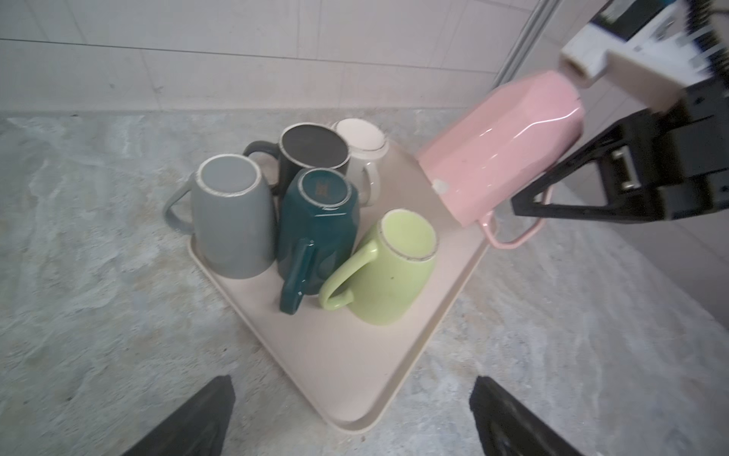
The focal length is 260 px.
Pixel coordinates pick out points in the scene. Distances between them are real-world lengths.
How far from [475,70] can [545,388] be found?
0.682 metres

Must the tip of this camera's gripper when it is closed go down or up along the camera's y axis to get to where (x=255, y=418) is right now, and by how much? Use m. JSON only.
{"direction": "down", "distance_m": 0.087}

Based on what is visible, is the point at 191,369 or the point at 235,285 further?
the point at 235,285

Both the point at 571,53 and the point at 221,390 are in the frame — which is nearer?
the point at 221,390

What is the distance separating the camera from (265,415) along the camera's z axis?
0.712 ft

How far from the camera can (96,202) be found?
11.68 inches

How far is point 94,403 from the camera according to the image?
7.80 inches

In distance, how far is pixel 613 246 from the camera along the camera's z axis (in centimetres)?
47.0

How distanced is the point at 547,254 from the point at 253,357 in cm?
45.7

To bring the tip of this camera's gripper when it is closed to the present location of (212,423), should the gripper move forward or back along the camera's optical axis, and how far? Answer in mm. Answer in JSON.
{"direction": "back", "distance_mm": 17}

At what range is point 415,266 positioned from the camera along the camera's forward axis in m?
0.213

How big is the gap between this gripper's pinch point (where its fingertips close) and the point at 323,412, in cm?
15.9

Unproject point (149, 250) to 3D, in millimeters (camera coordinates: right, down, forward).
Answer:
(-220, 7, 277)

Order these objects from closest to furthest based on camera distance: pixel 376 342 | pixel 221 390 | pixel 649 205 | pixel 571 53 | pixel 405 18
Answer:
1. pixel 221 390
2. pixel 649 205
3. pixel 571 53
4. pixel 376 342
5. pixel 405 18

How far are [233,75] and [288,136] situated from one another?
27.3 centimetres

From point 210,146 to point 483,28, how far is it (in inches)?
24.80

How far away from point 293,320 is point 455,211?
18.7 centimetres

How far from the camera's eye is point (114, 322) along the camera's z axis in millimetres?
232

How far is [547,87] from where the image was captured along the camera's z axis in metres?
0.187

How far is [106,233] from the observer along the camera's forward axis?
0.278 meters

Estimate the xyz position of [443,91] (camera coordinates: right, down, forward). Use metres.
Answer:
(0.237, -0.367, 0.656)

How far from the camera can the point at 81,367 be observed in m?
0.209

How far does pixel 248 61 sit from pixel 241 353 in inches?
17.47

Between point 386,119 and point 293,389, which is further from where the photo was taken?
point 386,119

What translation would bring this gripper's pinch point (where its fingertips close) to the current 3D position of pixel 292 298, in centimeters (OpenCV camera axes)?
(-5.3, -0.5, 13.3)

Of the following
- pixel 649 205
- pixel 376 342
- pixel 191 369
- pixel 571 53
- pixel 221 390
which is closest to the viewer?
pixel 221 390

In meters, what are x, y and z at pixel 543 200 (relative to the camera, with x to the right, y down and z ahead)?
(0.160, -0.034, 0.212)
